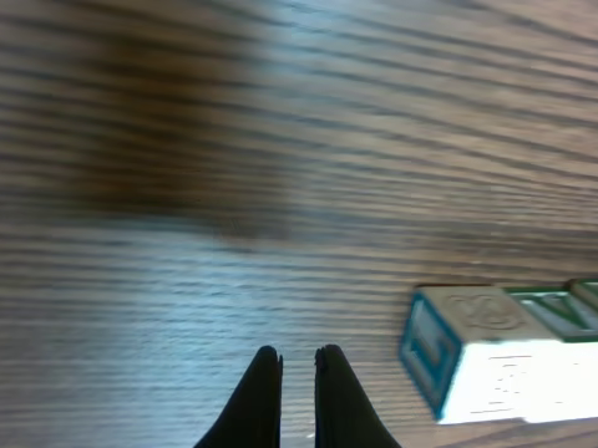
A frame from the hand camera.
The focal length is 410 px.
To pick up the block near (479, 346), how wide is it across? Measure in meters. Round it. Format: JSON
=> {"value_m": 0.04}
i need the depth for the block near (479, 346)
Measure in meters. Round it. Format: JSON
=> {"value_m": 0.11}
